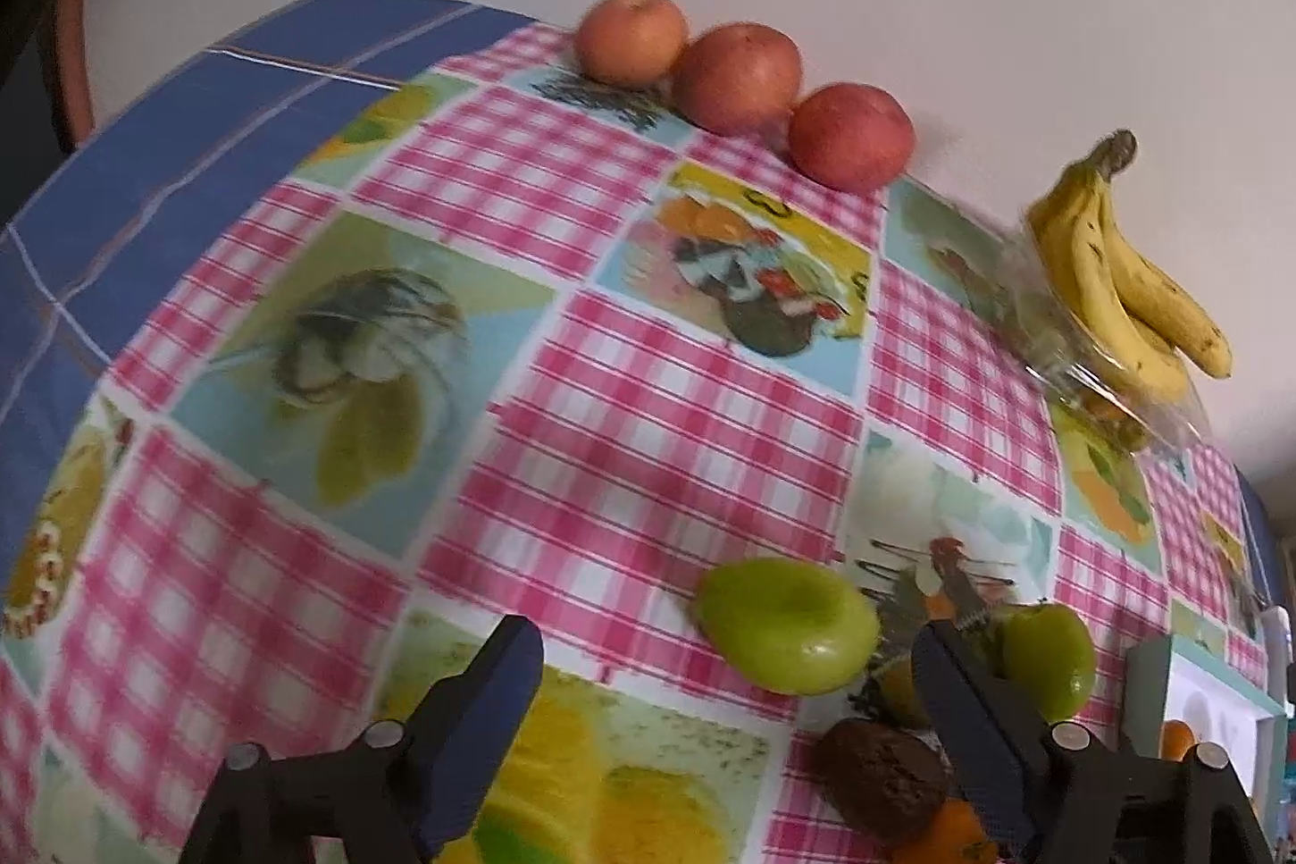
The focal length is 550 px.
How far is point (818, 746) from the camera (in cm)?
15.3
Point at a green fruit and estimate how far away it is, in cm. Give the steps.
Position in the image: (786, 622)
Endpoints: (761, 685), (806, 562)
Size in the image = sqrt((806 - 761)**2 + (685 - 562)**2) = 131 px
True size ~ 3.6 cm
Depth = focal length * true size / size in the image = 550 * 3.6 / 131 = 15.1 cm
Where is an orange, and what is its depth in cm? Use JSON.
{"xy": [949, 859], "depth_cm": 12.7}
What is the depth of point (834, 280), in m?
0.252
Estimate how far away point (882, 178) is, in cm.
28.5
